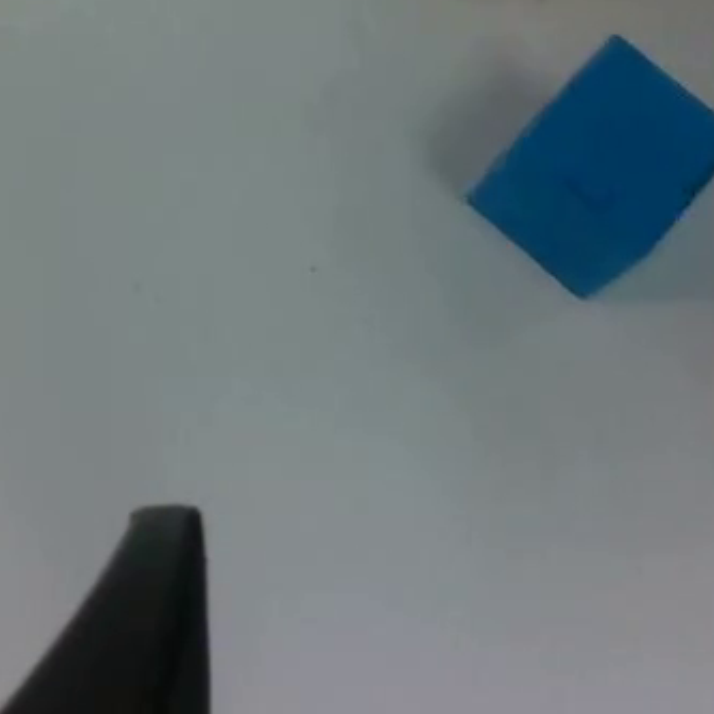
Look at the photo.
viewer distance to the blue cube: 36.5 cm.
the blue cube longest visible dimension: 6.6 cm.
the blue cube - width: 4.7 cm.
